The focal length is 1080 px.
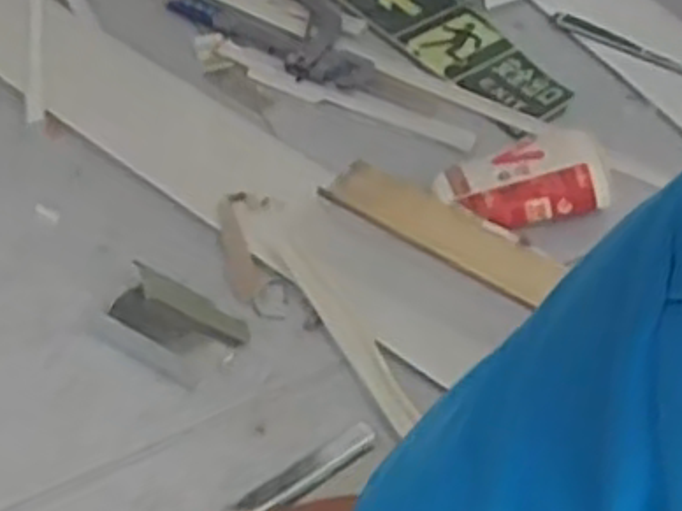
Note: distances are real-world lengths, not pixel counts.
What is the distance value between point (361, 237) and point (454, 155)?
0.582 feet

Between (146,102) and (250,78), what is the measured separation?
0.118 metres

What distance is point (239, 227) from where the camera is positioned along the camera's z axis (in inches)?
40.70

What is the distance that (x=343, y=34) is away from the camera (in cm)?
121.9

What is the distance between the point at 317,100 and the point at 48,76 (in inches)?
12.02

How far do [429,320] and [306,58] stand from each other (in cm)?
37.2

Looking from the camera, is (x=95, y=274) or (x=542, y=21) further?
(x=542, y=21)

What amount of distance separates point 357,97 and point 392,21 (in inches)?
5.93

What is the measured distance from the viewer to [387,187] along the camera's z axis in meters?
0.965

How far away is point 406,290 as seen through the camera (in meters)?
0.946

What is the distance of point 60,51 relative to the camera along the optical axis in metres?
1.208

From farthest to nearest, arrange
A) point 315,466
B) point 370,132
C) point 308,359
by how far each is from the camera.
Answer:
point 370,132, point 308,359, point 315,466

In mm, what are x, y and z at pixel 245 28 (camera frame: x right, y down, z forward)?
(-109, -257, 1216)

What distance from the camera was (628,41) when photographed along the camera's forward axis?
1.096 m

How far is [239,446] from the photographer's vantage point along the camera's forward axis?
881 millimetres

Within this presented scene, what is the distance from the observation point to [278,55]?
118.0cm

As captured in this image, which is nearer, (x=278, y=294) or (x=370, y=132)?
(x=278, y=294)

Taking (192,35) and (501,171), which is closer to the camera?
(501,171)

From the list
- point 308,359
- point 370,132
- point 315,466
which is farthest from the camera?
point 370,132

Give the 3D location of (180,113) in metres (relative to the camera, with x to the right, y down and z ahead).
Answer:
(-0.175, -0.155, 1.174)

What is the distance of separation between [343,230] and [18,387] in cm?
31.3

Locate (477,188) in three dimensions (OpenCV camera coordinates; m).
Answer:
(0.128, -0.062, 1.003)

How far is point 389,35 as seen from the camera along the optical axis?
3.991ft
